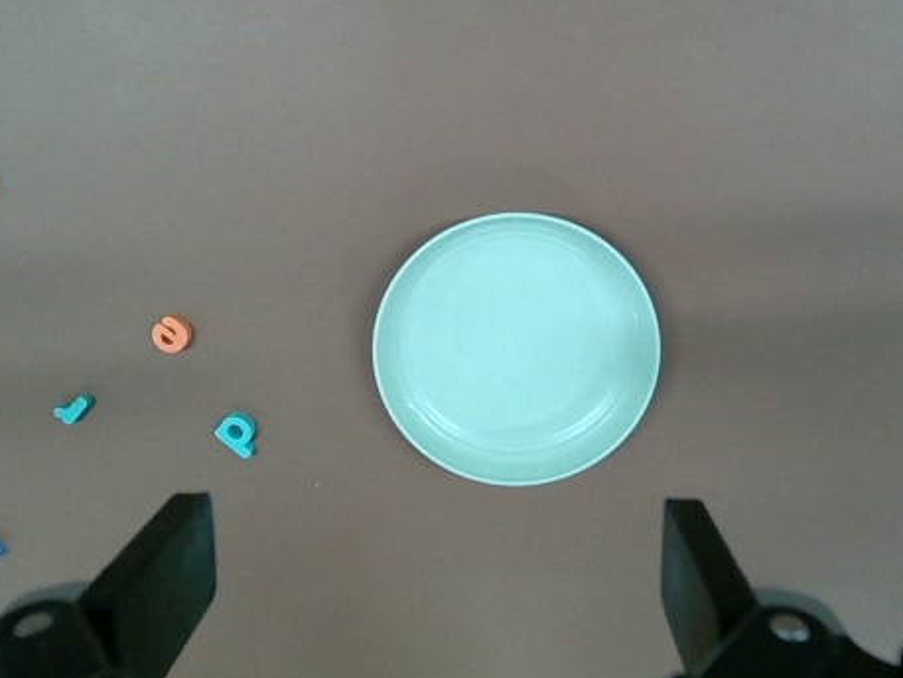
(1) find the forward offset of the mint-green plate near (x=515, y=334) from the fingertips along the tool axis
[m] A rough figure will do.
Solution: 0.38 m
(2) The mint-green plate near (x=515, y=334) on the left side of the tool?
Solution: no
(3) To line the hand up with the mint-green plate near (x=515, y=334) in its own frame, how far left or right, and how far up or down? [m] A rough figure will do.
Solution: 0.03 m to the right and 0.05 m down
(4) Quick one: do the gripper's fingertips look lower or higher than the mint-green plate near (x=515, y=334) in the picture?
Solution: lower
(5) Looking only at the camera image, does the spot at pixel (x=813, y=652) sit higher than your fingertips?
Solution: no
